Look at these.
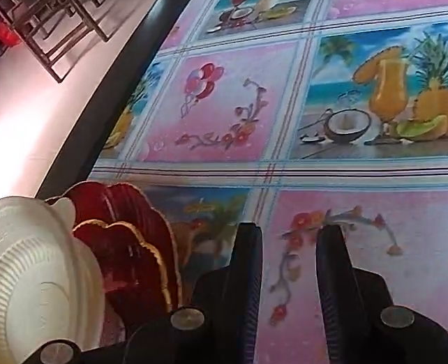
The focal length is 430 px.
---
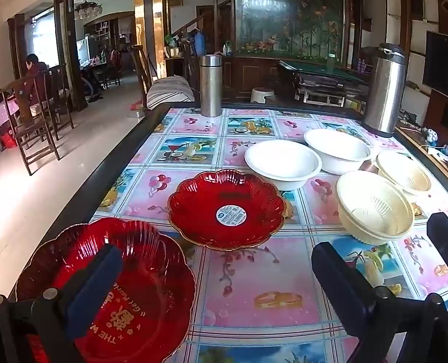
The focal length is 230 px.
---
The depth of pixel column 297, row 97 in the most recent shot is 2428 mm.
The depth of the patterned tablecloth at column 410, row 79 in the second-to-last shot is 277 mm.
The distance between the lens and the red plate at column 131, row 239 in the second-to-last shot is 279 mm.
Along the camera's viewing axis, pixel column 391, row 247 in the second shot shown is 265 mm out.
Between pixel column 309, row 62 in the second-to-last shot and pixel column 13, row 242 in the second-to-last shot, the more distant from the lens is pixel column 309, row 62 in the second-to-last shot.
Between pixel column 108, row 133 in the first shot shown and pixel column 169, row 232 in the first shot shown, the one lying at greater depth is pixel column 108, row 133 in the first shot shown.
